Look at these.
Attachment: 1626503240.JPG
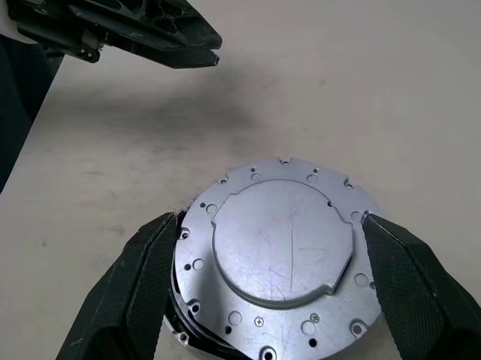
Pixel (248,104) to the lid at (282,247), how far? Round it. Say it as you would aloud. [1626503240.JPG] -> five inches
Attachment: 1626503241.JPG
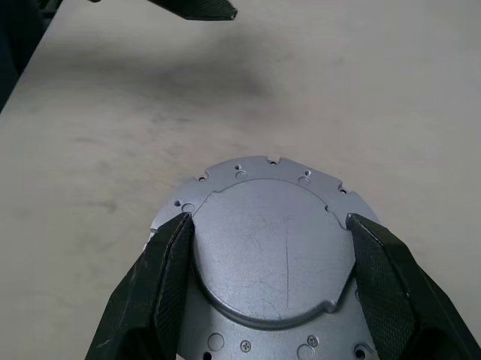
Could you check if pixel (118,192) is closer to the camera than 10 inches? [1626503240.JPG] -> yep
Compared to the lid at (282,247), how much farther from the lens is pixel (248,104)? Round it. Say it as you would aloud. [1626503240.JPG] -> four inches
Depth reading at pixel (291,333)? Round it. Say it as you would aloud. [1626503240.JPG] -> four inches
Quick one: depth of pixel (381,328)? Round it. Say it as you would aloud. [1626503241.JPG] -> three inches
